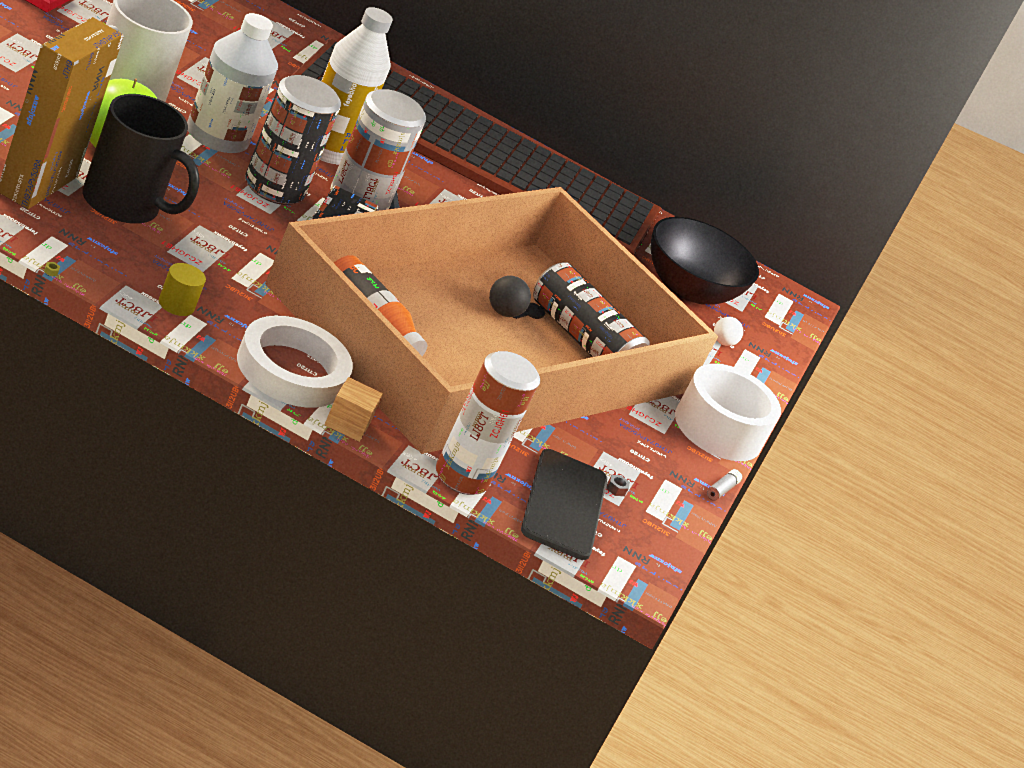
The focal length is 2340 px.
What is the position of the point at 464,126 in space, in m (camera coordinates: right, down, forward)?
(-0.054, -0.294, 2.671)

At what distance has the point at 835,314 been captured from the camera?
8.824 ft

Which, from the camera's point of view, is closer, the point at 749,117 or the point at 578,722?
the point at 749,117

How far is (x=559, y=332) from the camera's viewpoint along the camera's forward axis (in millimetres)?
2423

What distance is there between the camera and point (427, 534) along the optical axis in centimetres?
305.2

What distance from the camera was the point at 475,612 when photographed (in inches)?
121.25

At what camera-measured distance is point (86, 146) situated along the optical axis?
229.3cm

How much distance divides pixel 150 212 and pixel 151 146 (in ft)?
0.271

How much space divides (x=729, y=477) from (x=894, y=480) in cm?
208.1

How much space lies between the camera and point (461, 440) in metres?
2.113

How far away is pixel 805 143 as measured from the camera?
2.638m

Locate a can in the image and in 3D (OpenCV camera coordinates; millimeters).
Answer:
(380,147), at (-136, -244, 2413)

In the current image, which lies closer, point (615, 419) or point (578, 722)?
point (615, 419)

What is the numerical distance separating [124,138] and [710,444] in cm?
65.2

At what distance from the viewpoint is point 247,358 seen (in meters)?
2.153

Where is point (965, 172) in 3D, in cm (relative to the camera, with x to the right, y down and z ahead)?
(107.7, -50.2, 555.5)

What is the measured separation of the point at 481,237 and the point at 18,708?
1022mm

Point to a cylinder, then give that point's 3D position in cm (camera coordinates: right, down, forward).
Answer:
[182, 289], at (-30.7, -8.8, 217.9)

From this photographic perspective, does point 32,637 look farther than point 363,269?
Yes
